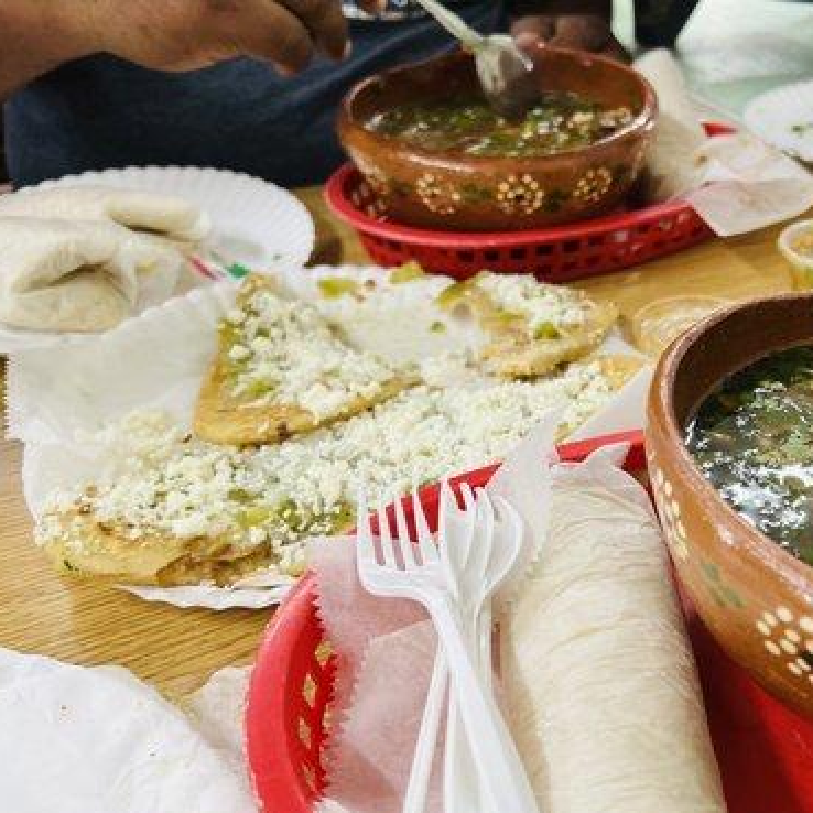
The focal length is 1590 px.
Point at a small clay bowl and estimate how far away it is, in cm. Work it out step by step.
Location: (499, 175)
Endpoints: (349, 155), (648, 142)
Span in the image = sqrt((648 - 349)^2 + (155 - 142)^2) = 299 px
True span ≈ 17.2 cm
Depth = focal length * true span / span in the image = 1590 * 17.2 / 299 = 91.5 cm
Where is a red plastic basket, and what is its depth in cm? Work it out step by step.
Location: (527, 243)
Endpoints: (329, 203), (712, 234)
Span in the image = sqrt((712 - 329)^2 + (234 - 203)^2) = 384 px
True span ≈ 22.4 cm
Depth = focal length * true span / span in the image = 1590 * 22.4 / 384 = 92.8 cm
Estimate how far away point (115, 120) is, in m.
1.196
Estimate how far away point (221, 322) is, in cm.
85.1
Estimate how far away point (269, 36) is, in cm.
95.4
